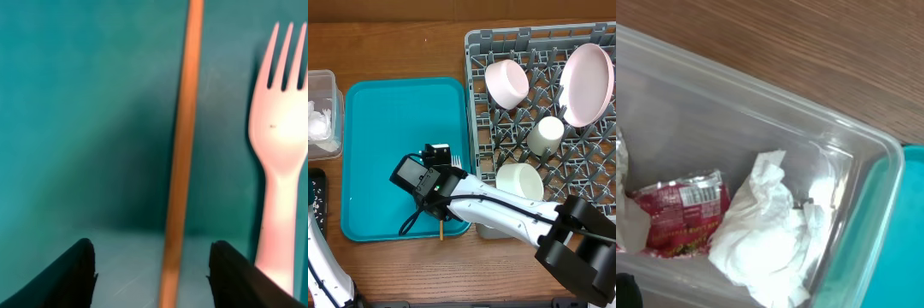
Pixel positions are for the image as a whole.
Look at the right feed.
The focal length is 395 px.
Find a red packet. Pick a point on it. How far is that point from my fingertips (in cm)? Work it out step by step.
Where the fingertips would meet: pixel (825, 295), depth ≈ 9.5 cm
Red packet: pixel (677, 215), depth ≈ 33.6 cm
Ahead = object depth - fingertip depth = 33.6 - 9.5 = 24.1 cm
Right of the fingertips ≈ -12.9 cm
Down from the fingertips ≈ 1.7 cm
Total distance = √(ahead² + right² + down²) = √(24.1² + (-12.9)² + 1.7²) = 27.4 cm
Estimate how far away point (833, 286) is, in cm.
33.6
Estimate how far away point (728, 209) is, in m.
0.32
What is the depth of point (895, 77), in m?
0.39
